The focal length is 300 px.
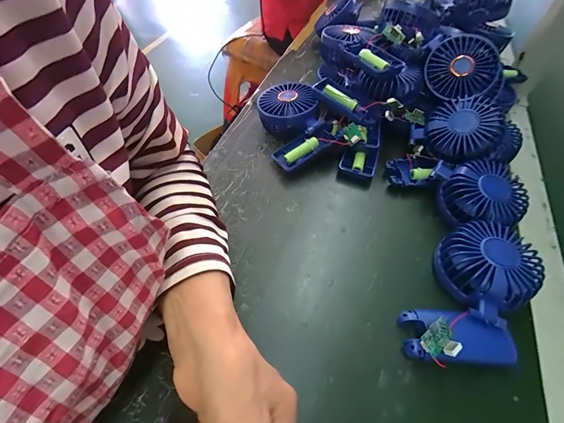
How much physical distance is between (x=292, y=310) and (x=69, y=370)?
179 millimetres

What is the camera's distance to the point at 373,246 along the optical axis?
33.7 cm

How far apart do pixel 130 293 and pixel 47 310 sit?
4.5 cm

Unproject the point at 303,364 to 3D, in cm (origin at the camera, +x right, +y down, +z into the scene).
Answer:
(1.8, 13.2, 26.0)

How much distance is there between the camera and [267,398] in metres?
0.190

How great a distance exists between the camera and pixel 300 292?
301mm

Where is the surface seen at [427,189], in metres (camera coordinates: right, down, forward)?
(0.182, -0.028, 0.378)

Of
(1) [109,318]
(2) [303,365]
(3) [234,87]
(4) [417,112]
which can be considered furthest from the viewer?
(3) [234,87]

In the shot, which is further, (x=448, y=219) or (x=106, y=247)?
(x=448, y=219)

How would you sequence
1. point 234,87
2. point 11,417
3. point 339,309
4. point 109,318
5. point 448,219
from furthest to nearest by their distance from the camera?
1. point 234,87
2. point 448,219
3. point 339,309
4. point 109,318
5. point 11,417

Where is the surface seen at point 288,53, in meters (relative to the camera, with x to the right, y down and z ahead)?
(0.013, -0.308, 0.589)

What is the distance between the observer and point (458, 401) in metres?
0.248

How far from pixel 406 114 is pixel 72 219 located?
39.3 centimetres

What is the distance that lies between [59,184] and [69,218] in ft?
0.062

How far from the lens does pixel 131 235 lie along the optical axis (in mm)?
175

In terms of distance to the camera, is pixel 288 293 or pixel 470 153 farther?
pixel 470 153

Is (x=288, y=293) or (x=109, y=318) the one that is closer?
(x=109, y=318)

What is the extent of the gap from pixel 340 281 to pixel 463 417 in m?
0.143

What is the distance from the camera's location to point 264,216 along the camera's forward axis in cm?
35.8

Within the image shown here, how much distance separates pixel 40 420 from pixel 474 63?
0.512 meters

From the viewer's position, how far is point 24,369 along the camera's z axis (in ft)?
0.464

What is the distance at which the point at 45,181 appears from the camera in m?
0.141

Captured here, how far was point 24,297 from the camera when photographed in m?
0.141
